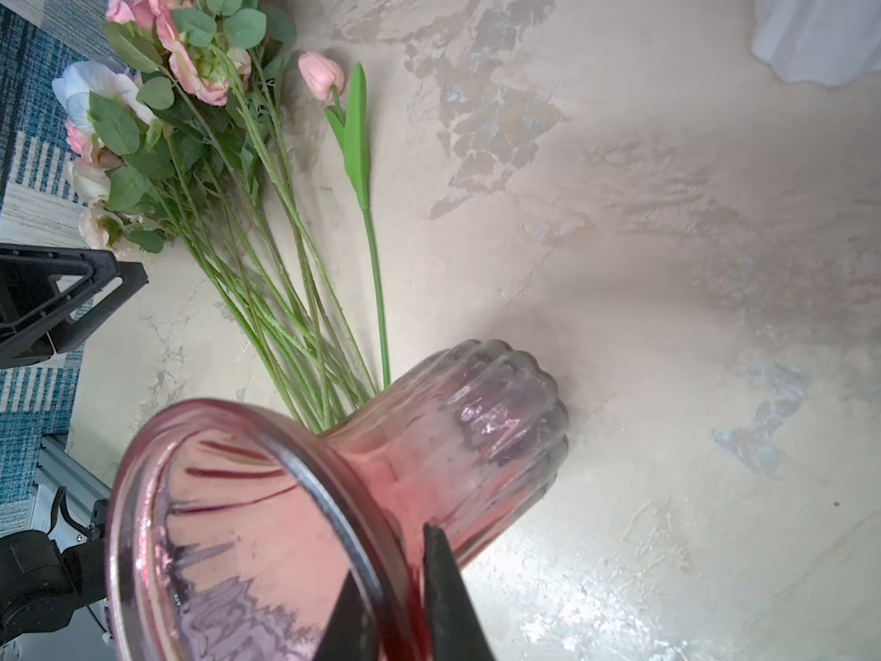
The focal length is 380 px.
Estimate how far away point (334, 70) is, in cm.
36.8
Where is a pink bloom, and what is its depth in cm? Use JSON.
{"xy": [322, 74], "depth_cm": 36.6}
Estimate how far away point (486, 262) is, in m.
0.297
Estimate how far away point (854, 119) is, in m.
0.204
